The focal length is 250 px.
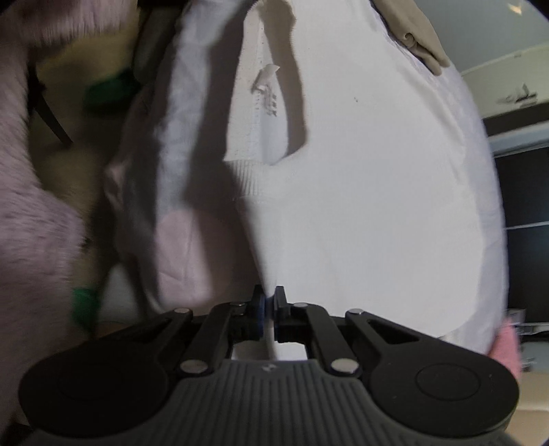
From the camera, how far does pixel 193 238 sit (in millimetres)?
201

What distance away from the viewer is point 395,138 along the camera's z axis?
311 millimetres

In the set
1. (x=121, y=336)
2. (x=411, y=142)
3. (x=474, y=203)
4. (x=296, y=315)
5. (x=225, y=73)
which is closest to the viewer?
(x=121, y=336)

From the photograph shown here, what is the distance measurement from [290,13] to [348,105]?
135 mm

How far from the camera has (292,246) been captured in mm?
213

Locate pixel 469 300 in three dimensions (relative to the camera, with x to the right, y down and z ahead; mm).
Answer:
(429, 149, 409)

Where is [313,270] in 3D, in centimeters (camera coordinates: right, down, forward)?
(3.9, 3.5, 22.0)

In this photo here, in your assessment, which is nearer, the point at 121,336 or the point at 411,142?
the point at 121,336

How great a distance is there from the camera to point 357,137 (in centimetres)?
27.0

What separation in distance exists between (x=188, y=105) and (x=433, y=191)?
1.255 ft

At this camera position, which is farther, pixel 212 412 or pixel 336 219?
pixel 336 219

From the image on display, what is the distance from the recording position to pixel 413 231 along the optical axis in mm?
308

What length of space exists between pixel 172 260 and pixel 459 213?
1.781ft

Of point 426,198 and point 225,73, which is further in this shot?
point 426,198

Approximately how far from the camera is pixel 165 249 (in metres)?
0.198

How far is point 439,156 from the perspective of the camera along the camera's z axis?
398 mm

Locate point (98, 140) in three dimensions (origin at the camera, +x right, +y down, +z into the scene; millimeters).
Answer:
(-561, -298, 671)

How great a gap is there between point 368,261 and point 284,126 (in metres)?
0.160

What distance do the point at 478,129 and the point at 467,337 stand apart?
94.2 cm

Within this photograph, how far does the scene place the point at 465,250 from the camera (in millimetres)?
434

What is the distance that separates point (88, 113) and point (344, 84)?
0.842 m

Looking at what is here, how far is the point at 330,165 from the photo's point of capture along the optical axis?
0.803 feet

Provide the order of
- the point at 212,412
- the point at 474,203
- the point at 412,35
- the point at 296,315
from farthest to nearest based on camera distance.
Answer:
the point at 474,203
the point at 412,35
the point at 296,315
the point at 212,412
